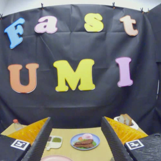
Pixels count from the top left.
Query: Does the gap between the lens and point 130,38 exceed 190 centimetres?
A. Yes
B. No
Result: B
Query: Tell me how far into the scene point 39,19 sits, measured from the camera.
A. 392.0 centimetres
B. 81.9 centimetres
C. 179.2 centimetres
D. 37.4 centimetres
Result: B
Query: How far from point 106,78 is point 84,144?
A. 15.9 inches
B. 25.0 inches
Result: B
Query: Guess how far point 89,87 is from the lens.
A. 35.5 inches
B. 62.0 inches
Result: A
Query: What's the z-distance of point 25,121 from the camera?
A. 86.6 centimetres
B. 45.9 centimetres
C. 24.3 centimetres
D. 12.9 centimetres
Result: A
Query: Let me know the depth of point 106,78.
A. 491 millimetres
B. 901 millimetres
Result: B
